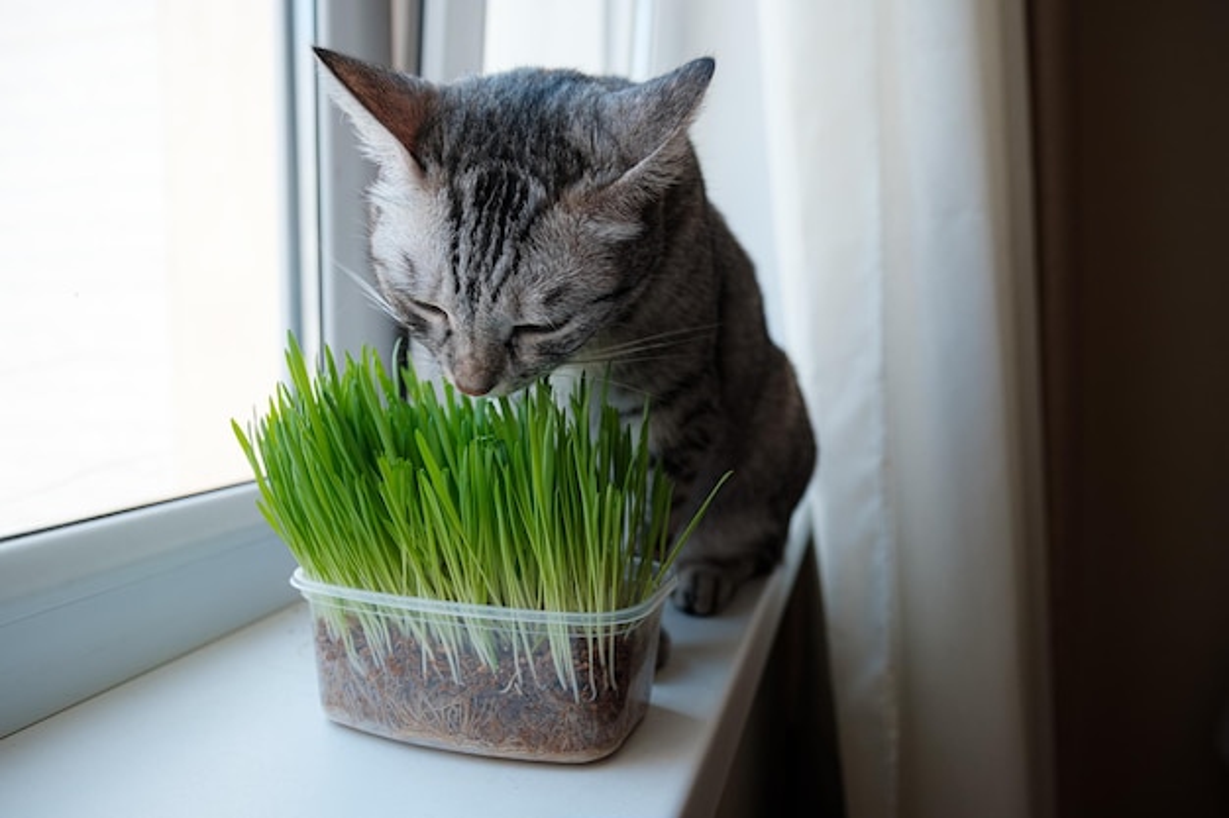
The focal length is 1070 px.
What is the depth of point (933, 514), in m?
0.61
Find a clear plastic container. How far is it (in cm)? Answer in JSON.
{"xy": [483, 671], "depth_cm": 39.8}
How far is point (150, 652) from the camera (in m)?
0.47
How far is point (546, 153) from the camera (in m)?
0.49
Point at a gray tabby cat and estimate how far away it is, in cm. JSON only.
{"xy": [587, 277], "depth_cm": 47.2}
